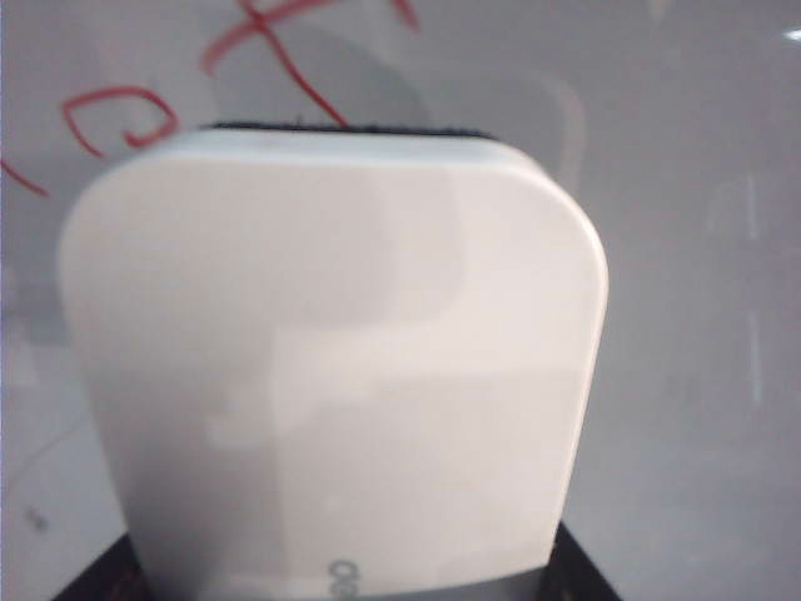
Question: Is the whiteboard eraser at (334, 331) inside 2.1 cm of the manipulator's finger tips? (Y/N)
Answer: N

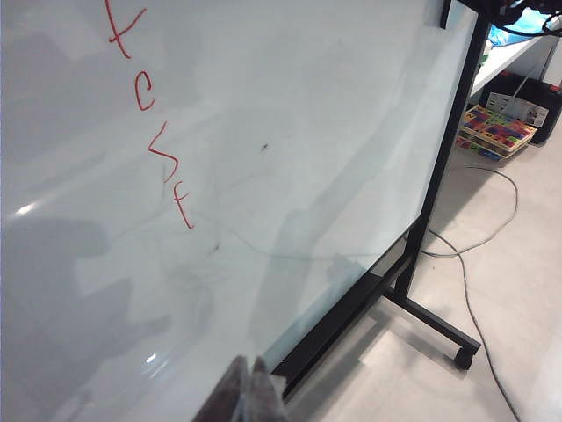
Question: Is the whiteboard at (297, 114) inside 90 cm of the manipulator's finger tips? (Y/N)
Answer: Y

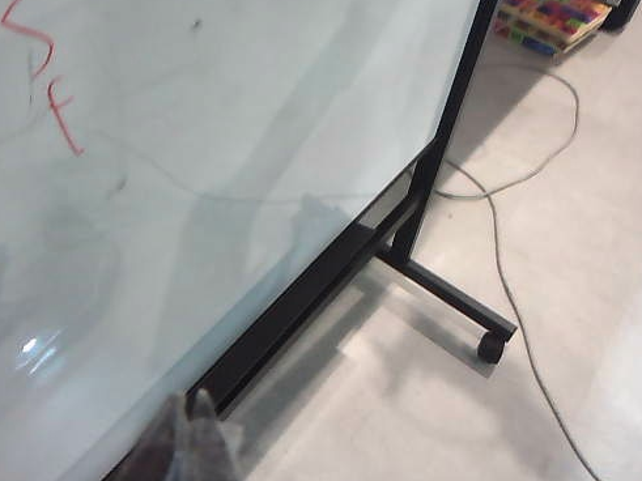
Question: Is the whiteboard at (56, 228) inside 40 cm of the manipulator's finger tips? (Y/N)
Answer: Y

